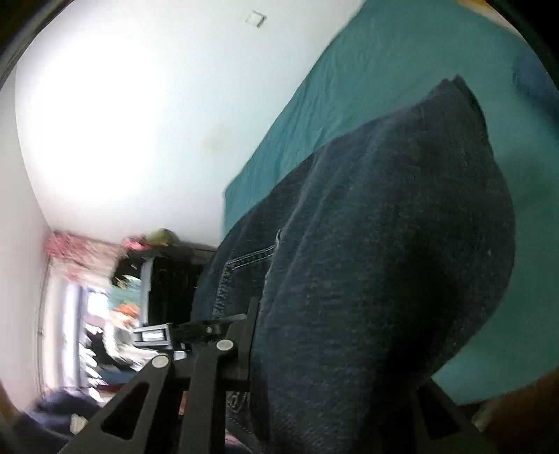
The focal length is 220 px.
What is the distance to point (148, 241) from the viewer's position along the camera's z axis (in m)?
1.924

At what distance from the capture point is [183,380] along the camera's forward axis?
0.220ft

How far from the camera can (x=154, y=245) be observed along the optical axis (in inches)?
76.90

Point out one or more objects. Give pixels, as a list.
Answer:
- small square plate (254,18)

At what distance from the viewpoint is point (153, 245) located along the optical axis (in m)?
1.949
